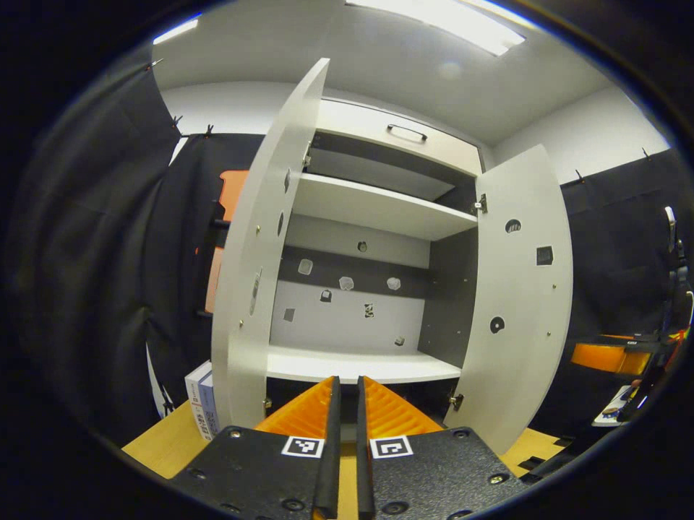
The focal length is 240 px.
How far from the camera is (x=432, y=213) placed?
0.740 feet

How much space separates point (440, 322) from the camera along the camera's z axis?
27.8 cm

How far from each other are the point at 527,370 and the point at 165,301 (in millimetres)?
489

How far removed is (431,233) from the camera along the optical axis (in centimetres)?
29.4

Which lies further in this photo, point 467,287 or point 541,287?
point 467,287

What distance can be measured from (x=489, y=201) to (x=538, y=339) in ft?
0.541

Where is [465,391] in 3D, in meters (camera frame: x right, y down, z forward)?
(0.129, 0.164, 0.190)

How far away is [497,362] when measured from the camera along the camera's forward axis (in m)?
0.163

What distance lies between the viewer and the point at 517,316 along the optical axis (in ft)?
0.508

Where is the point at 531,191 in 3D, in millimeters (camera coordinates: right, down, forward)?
(165, -72, 150)

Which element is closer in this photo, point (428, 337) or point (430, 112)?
point (428, 337)

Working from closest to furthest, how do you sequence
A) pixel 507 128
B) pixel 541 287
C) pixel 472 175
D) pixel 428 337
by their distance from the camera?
pixel 541 287
pixel 472 175
pixel 428 337
pixel 507 128

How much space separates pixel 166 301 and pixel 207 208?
0.193 m

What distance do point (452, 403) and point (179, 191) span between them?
54.0 centimetres

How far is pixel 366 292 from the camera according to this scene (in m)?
0.319

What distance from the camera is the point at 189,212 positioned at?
32.1cm

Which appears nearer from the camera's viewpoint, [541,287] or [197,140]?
[541,287]

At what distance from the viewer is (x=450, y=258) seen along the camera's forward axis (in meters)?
0.281

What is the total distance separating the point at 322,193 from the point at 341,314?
183 millimetres

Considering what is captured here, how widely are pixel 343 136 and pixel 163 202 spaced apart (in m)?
0.322

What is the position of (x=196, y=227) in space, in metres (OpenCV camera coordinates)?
(-0.250, -0.063, 0.324)

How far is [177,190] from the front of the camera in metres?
0.306

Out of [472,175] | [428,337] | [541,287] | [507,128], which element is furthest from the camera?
[507,128]
